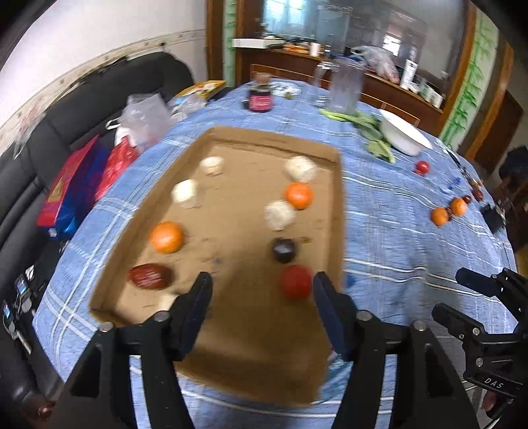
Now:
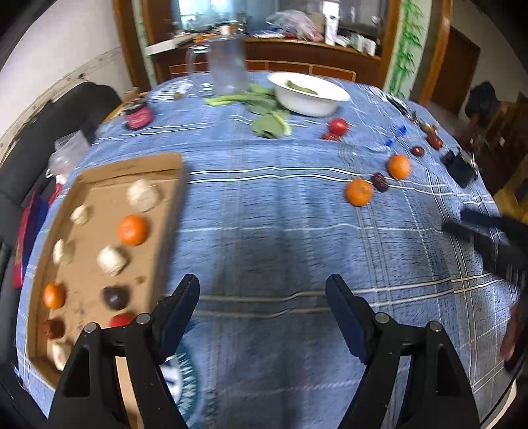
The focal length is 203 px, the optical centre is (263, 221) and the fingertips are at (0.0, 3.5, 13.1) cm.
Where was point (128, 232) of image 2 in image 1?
[300, 196]
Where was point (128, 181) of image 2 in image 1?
[274, 154]
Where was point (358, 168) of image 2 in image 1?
[435, 201]
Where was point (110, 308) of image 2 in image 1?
[275, 261]
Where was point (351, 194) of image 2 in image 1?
[435, 216]
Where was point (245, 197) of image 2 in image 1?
[377, 199]
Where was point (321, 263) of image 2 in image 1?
[424, 253]
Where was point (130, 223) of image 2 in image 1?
[305, 188]
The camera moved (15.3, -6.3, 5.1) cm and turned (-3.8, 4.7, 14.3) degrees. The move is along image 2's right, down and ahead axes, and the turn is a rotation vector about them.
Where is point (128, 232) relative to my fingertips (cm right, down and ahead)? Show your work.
Match in image 1: (300, 196)
Lens distortion: too large to triangulate
Depth ≈ 17.4 cm
Right of the camera ≈ -13.7 cm
Down from the camera ≈ 1.1 cm
Offset = (right, down, depth) − fingertips = (-13.7, 1.1, 17.4) − (0.0, 3.5, 13.1) = (-13.7, -2.4, 4.3) cm
Between the fingers? no
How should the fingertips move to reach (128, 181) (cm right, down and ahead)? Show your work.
Match in image 1: (274, 154)
Lens distortion: too large to triangulate
Depth ≈ 24.2 cm
Right of the camera ≈ -19.4 cm
Down from the camera ≈ -5.8 cm
Offset = (right, down, depth) − fingertips = (-19.4, -5.8, 24.2) − (0.0, 3.5, 13.1) = (-19.4, -9.3, 11.1) cm
Between the fingers? no
